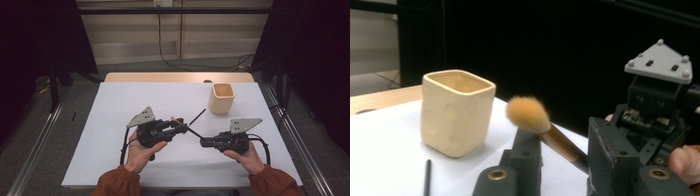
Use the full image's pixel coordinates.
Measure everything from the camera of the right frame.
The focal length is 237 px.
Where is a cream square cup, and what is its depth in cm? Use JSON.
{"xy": [456, 110], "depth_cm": 31.6}
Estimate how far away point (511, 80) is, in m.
1.20
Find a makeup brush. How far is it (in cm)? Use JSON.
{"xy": [545, 126], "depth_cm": 9.3}
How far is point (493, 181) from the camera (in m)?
0.07
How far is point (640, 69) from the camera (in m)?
0.21
